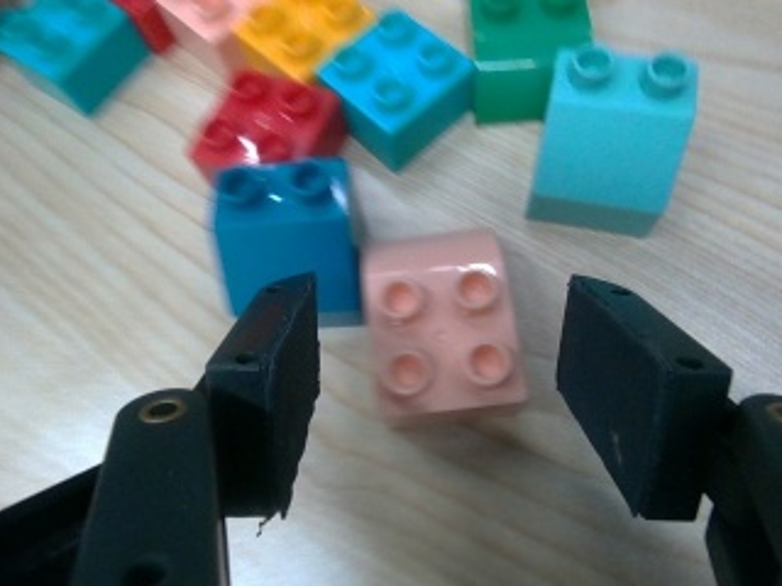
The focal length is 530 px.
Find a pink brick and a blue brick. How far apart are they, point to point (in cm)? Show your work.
Pink brick: pixel (436, 294), depth ≈ 11.5 cm
Blue brick: pixel (397, 76), depth ≈ 13.9 cm
Difference in the image plane ≈ 5.8 cm
Depth difference = 13.9 - 11.5 = 2.4 cm
Straight-line distance = √(difference in the image plane² + depth difference²) = √(5.8² + 2.4²) = 6.3 cm
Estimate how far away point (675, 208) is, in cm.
14.0
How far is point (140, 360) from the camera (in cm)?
14.1
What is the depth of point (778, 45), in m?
0.155
